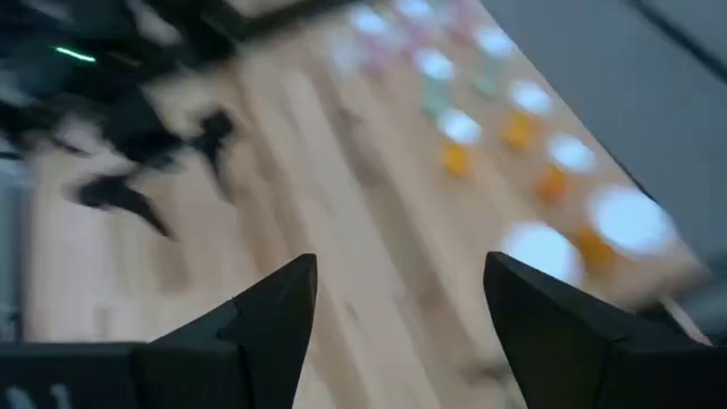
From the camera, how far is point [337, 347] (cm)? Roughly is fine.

44 centimetres.

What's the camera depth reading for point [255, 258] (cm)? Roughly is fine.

50 centimetres.

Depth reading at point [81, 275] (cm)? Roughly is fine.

52 centimetres.

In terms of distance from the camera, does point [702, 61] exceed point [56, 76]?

Yes.

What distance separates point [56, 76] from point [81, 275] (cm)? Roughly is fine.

29 centimetres.

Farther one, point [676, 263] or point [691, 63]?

Point [691, 63].

